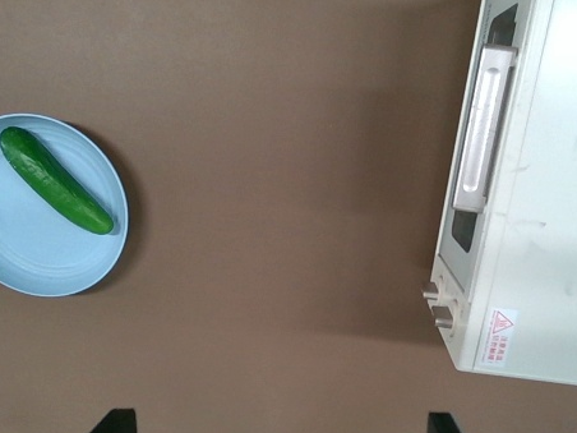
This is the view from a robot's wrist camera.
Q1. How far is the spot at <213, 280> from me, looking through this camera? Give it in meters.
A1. The depth is 0.644 m.

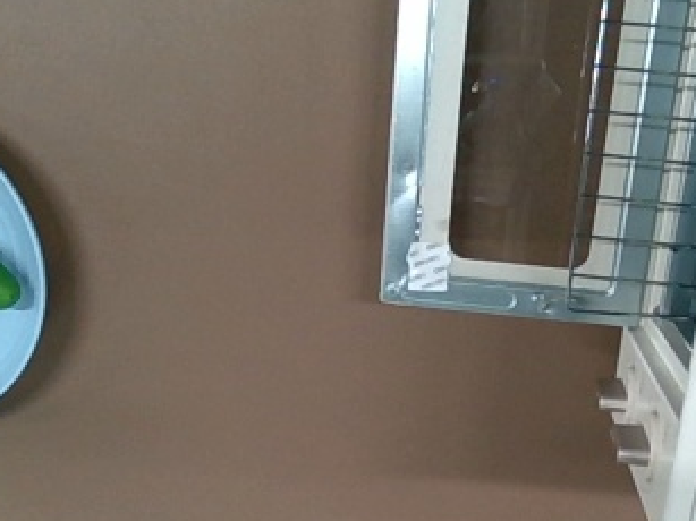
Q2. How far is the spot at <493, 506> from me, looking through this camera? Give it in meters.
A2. The depth is 0.613 m.

